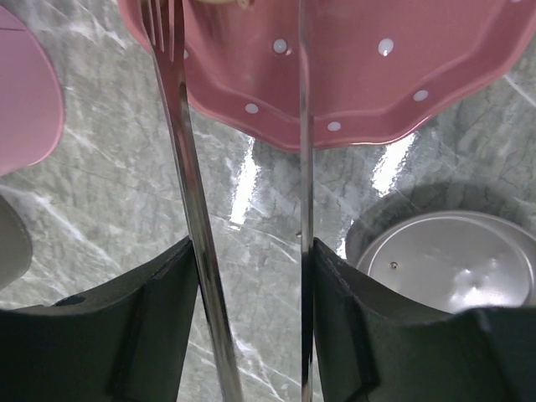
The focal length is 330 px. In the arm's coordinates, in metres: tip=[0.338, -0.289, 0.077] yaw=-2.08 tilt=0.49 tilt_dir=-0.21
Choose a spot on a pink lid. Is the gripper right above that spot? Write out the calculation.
Pink lid: at (30, 92)
Where the gripper would land: (274, 190)
Offset right in the image ~ -0.135 m
Offset up in the image ~ 0.060 m
Image right, in the arm's axes = (cos(yaw), sin(yaw)) = (cos(-2.08), sin(-2.08)) = (-0.487, -0.873)
Image up, in the arm's axes = (-sin(yaw), cos(yaw)) = (0.873, -0.487)
Move = offset right * image right + offset up * image up = -0.135 * (-0.487, -0.873) + 0.060 * (0.873, -0.487) = (0.118, 0.089) m
New position = tip + move = (0.338, -0.289) + (0.118, 0.089) = (0.456, -0.200) m
Distance to move = sqrt(0.118**2 + 0.089**2) = 0.148 m
Lined up (within 0.02 m)? 0.148 >= 0.02, so no
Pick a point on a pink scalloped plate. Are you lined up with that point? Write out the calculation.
Pink scalloped plate: at (394, 63)
Where the gripper would land: (274, 190)
Offset right in the image ~ 0.059 m
Offset up in the image ~ 0.075 m
Image right, in the arm's axes = (cos(yaw), sin(yaw)) = (cos(-2.08), sin(-2.08)) = (-0.487, -0.873)
Image up, in the arm's axes = (-sin(yaw), cos(yaw)) = (0.873, -0.487)
Move = offset right * image right + offset up * image up = 0.059 * (-0.487, -0.873) + 0.075 * (0.873, -0.487) = (0.037, -0.088) m
New position = tip + move = (0.338, -0.289) + (0.037, -0.088) = (0.375, -0.377) m
Distance to move = sqrt(0.037**2 + (-0.088)**2) = 0.095 m
Lined up (within 0.02 m)? 0.095 >= 0.02, so no
